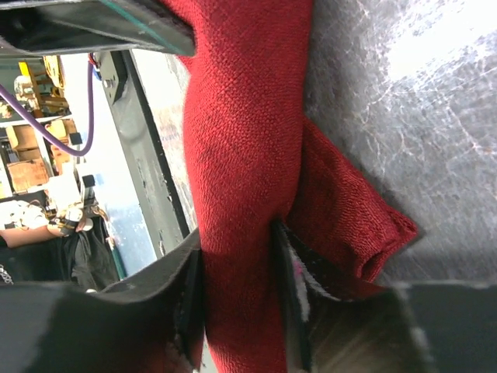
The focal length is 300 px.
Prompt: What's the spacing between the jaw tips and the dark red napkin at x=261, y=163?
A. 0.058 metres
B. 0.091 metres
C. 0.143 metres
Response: A

